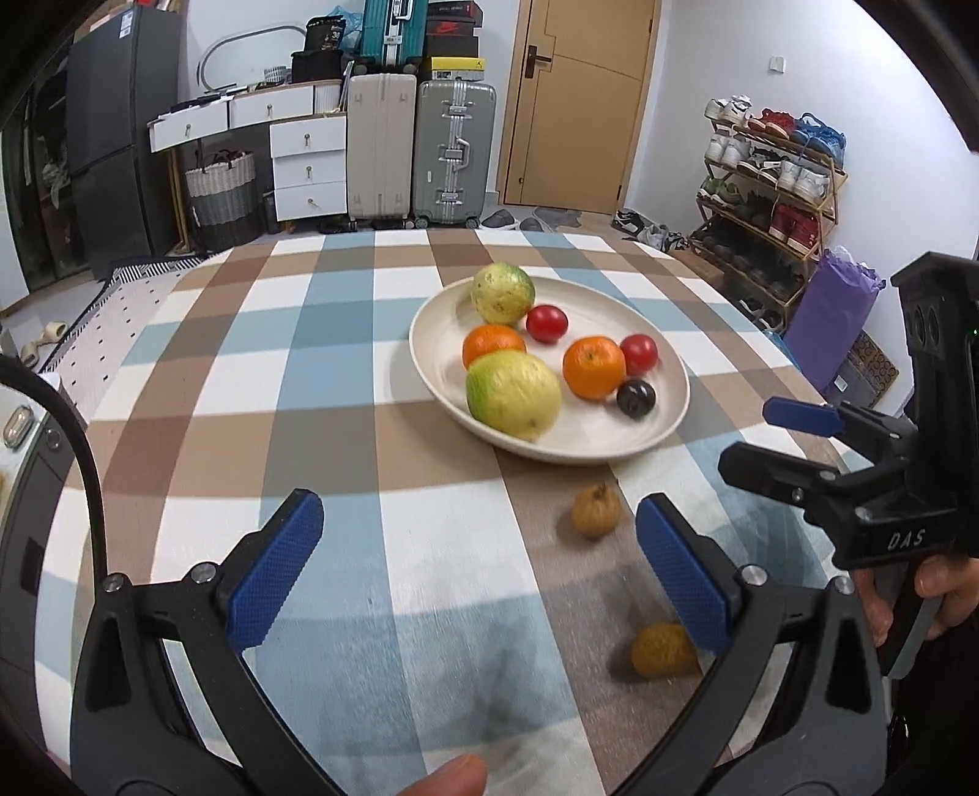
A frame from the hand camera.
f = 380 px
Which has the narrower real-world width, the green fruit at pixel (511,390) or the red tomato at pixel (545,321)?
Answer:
red tomato
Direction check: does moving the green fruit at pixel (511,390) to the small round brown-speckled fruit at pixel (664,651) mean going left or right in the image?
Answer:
right
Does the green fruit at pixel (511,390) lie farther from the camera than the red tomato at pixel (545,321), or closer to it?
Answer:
closer
